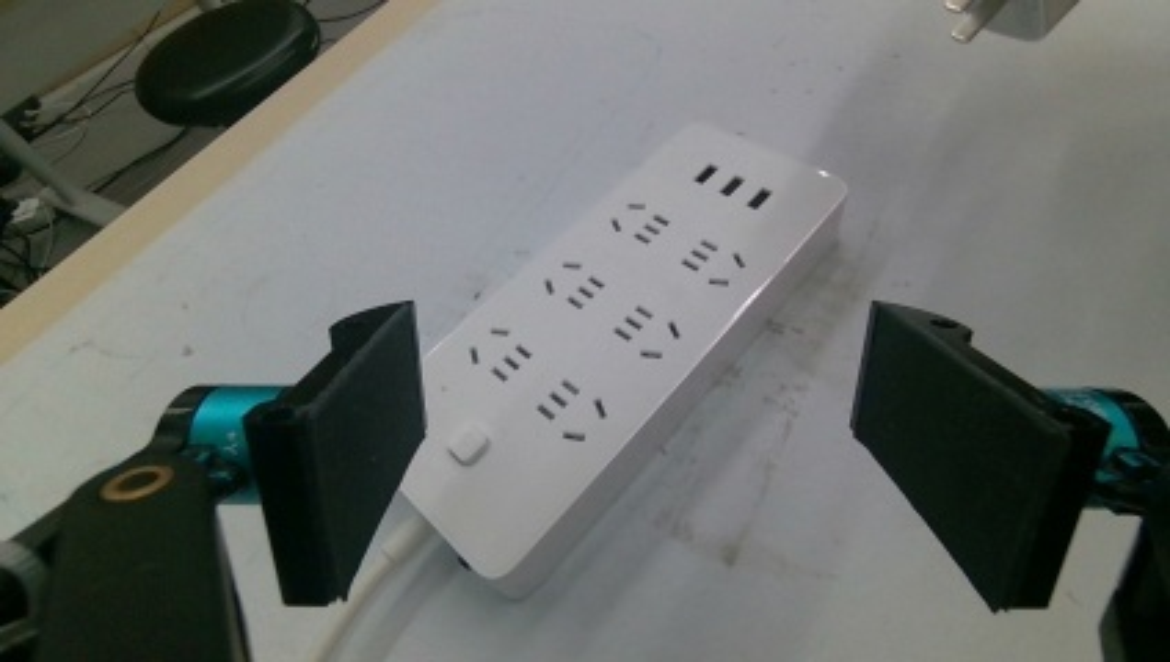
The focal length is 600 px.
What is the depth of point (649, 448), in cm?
22.2
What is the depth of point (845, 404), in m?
0.231
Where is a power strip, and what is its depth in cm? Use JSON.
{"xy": [569, 373], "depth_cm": 22.2}
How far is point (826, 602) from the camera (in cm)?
19.3
